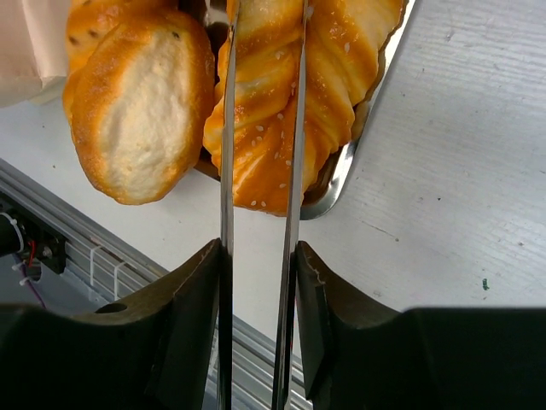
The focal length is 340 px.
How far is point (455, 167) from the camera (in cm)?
20.8
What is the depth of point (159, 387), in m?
0.068
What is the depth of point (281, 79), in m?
0.180
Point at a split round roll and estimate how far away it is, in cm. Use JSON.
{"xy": [136, 102], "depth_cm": 21.4}
